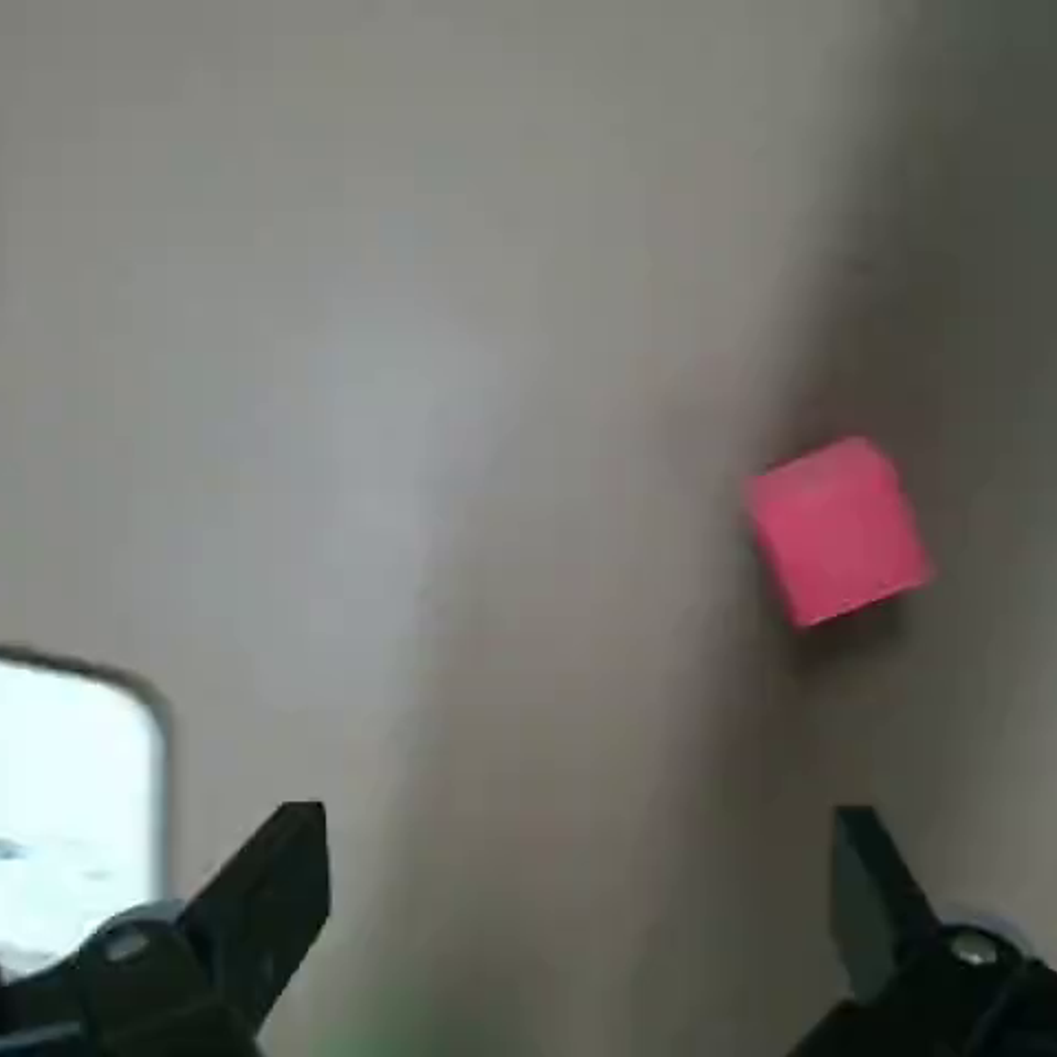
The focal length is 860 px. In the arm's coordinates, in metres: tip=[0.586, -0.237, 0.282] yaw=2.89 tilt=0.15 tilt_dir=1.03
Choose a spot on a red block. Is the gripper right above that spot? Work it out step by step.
Red block: pixel (833, 518)
Going straight down, the gripper lands at: (645, 494)
Gap right in the image ≈ 0.082 m
Gap up in the image ≈ 0.002 m
Image right, in the arm's axes = (cos(yaw), sin(yaw)) = (cos(2.89), sin(2.89)) = (-0.969, 0.249)
Image up, in the arm's axes = (-sin(yaw), cos(yaw)) = (-0.249, -0.969)
Move = gap right * image right + gap up * image up = 0.082 * (-0.969, 0.249) + 0.002 * (-0.249, -0.969) = (-0.080, 0.018) m
Target = tip + move = (0.586, -0.237) + (-0.080, 0.018) = (0.506, -0.219) m
Distance to move = sqrt((-0.080)^2 + 0.018^2) = 0.082 m
Lined up (within 0.02 m)? 0.082 >= 0.02, so no
